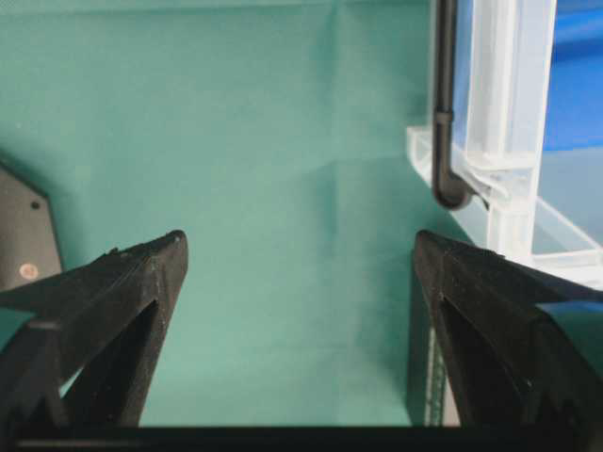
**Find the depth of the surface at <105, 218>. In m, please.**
0.394 m

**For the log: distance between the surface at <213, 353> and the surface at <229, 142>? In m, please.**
0.160 m

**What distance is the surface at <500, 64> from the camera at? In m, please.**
0.221 m

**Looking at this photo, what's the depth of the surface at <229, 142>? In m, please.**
0.384 m

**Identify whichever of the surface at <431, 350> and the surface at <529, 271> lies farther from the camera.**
the surface at <431, 350>

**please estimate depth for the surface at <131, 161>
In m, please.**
0.382 m

